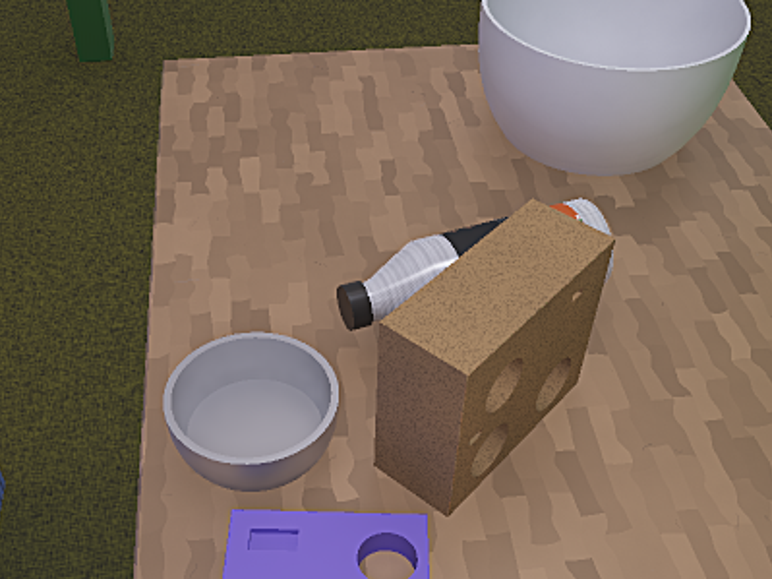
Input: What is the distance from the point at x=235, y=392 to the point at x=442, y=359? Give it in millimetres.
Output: 180 mm
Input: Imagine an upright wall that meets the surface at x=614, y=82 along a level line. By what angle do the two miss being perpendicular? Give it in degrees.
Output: 89 deg
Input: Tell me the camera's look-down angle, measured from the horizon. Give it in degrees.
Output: 42 deg
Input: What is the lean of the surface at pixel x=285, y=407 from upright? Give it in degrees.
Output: 90 deg
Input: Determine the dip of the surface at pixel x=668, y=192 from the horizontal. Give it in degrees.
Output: 0 deg
